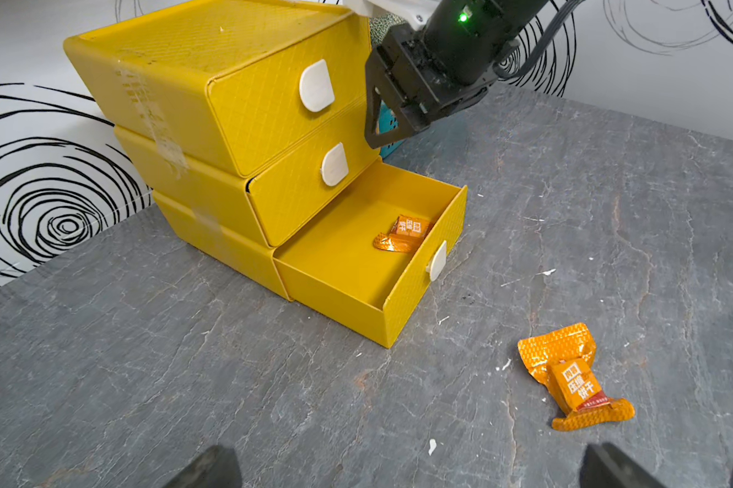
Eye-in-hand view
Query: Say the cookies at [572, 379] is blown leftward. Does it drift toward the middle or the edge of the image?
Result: the middle
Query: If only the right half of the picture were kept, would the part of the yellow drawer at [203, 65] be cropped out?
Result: yes
